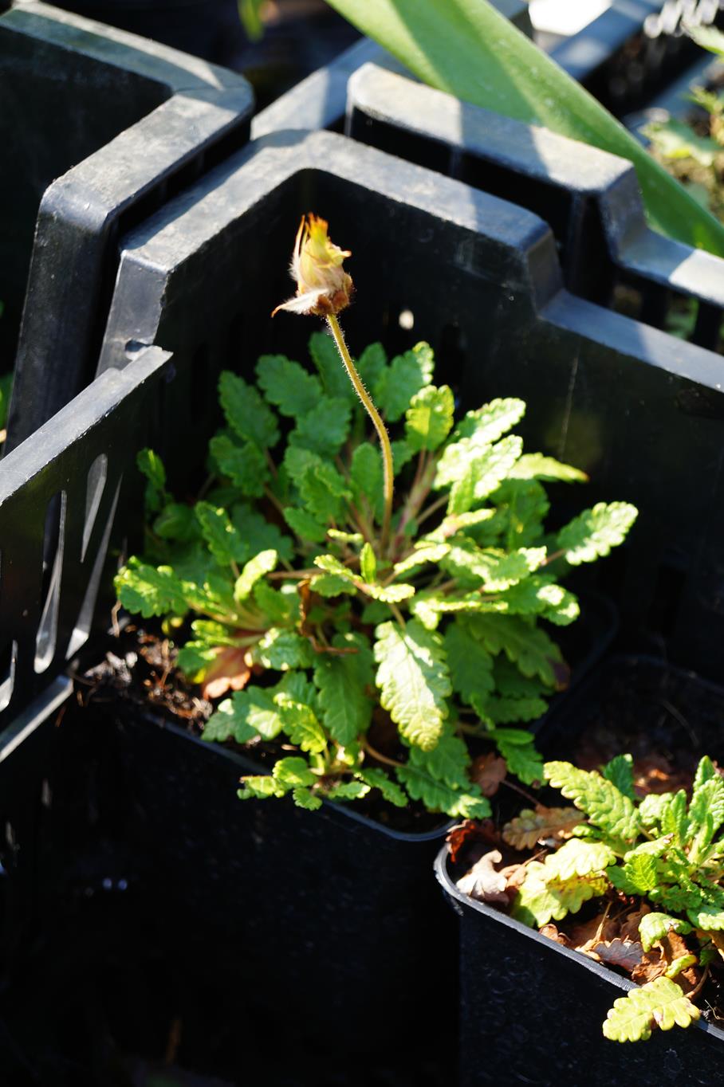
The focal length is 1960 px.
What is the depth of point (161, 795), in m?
0.47
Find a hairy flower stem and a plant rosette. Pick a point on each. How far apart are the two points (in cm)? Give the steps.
Hairy flower stem: pixel (375, 424), depth ≈ 41.7 cm
Plant rosette: pixel (368, 573), depth ≈ 43.6 cm
Offset in the image plane ≈ 3.2 cm
Depth offset = 43.6 − 41.7 = 1.9 cm
Straight-line distance = √(offset in the image plane² + depth offset²) = √(3.2² + 1.9²) = 3.7 cm
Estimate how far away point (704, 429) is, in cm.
45.3
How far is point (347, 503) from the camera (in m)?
0.46
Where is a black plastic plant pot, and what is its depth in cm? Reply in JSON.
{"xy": [268, 896], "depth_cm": 46.6}
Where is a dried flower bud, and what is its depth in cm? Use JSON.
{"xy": [317, 272], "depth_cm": 38.4}
